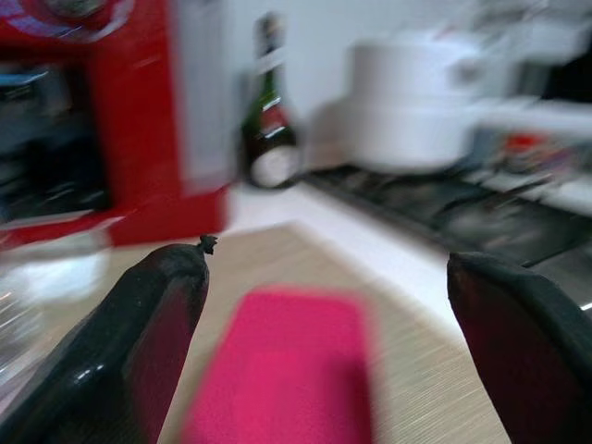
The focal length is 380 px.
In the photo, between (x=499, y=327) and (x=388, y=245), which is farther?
(x=388, y=245)

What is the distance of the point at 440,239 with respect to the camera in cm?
39.7

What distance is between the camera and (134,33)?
314mm

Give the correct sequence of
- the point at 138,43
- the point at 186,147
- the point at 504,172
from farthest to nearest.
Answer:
the point at 504,172 → the point at 186,147 → the point at 138,43

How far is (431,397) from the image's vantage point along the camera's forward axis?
8.55 inches

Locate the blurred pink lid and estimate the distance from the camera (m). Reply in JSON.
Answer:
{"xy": [286, 370], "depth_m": 0.145}

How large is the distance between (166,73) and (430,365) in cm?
31.8

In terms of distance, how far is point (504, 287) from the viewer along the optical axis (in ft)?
0.243

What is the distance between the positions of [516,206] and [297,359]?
1.352ft

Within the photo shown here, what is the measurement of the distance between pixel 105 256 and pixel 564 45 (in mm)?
929

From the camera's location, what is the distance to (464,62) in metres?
0.479

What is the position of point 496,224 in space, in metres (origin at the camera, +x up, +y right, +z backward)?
(-0.001, 0.226, -0.436)

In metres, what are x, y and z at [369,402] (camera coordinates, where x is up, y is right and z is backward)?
(-0.064, 0.025, -0.135)

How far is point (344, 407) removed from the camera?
132mm

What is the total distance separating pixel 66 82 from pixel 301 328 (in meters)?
0.340

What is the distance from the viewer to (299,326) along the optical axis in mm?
167

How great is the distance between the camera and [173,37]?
330 millimetres

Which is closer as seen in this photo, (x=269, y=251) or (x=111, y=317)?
(x=111, y=317)
